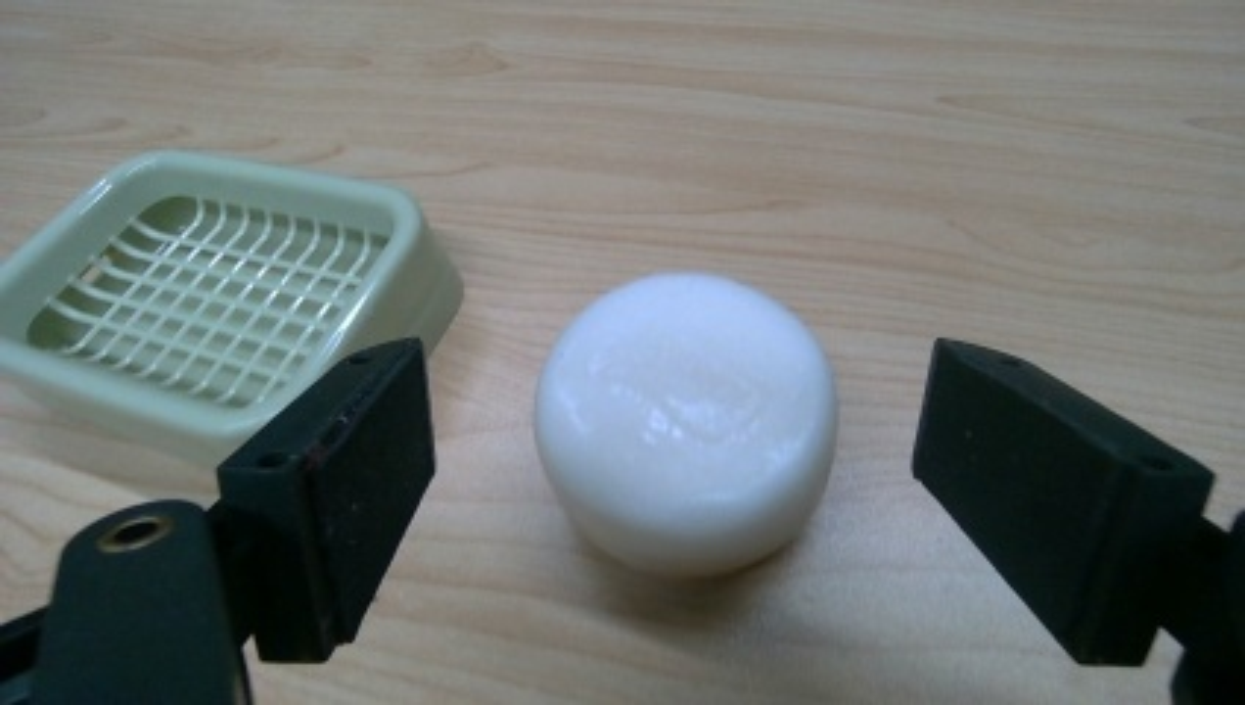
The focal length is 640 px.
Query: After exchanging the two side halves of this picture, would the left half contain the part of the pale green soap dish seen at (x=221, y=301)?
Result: No
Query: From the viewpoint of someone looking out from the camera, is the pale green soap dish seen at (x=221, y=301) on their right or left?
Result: Left
